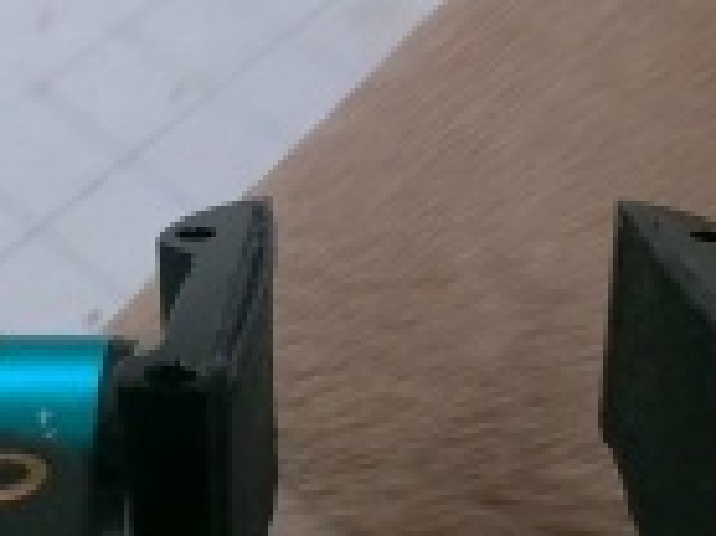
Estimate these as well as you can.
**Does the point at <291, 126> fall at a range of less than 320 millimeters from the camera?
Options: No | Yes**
Yes

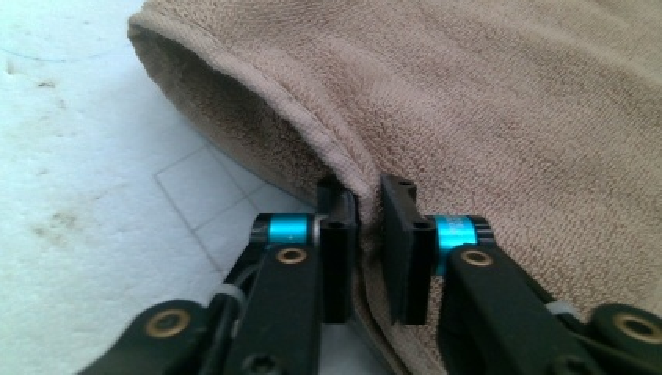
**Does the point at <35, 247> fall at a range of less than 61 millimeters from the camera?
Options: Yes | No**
No

